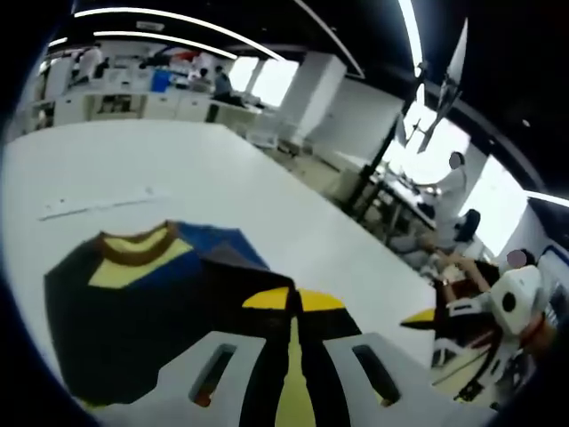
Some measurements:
* **farther object (pixel [156, 336] | pixel [263, 121]):** pixel [263, 121]
* **pixel [262, 232] distance from lens (m):** 0.3
* **pixel [349, 139] distance from pixel [156, 336] (m):** 4.7
